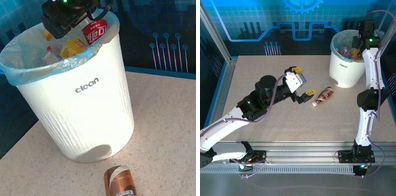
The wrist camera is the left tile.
The Euclidean distance from the gripper fingertips to the red-labelled bottle @ 95,32 is 44.8 cm.
The Euclidean distance from the gripper fingertips to the brown bottle @ 121,195 is 39.6 cm.
The Euclidean distance from the gripper fingertips to the bin @ 68,117 is 40.2 cm.
